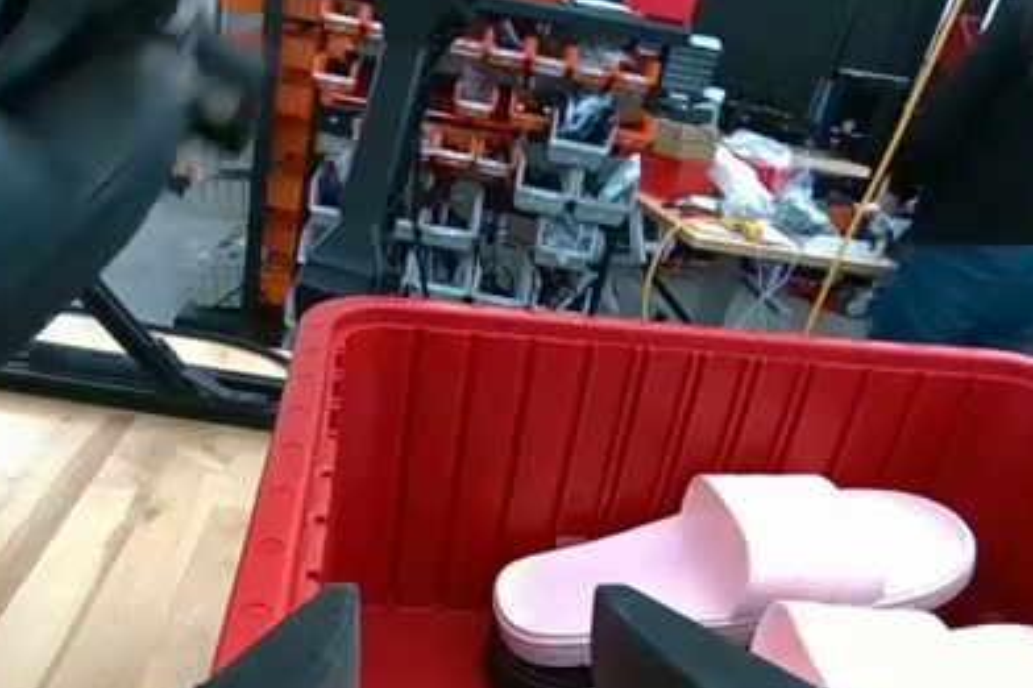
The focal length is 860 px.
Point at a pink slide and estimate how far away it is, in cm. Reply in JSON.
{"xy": [770, 536], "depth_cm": 45.1}
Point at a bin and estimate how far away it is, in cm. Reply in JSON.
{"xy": [496, 436], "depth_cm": 51.7}
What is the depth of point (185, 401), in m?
0.74
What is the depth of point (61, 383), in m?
0.73
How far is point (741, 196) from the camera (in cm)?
236.8
